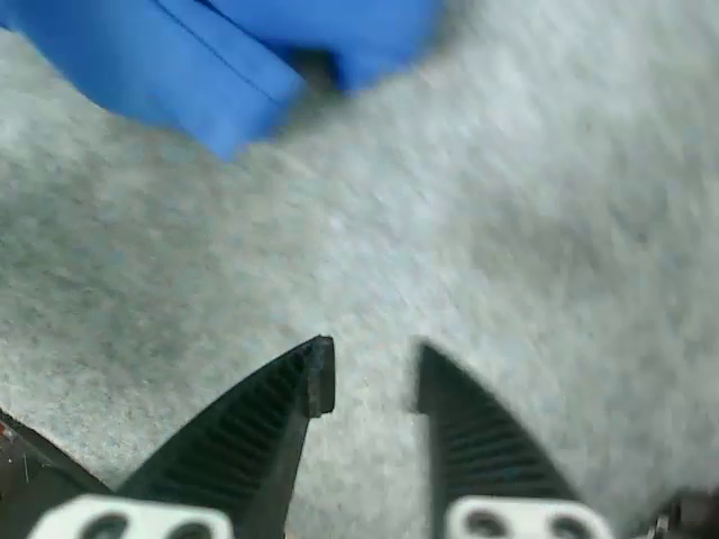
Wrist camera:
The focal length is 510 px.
point-to-point distance the blue shirt @ (202, 67)–the spot at (474, 429): 0.143 metres
point-to-point distance the spot at (609, 258)–the spot at (51, 137): 0.218 metres
point-to-point distance the spot at (107, 434)–the spot at (305, 201): 0.148 metres
point-to-point distance the spot at (555, 70)–the spot at (492, 227): 0.059 metres
depth at the blue shirt @ (202, 67): 0.169 metres
depth at the spot at (107, 434): 0.238 metres
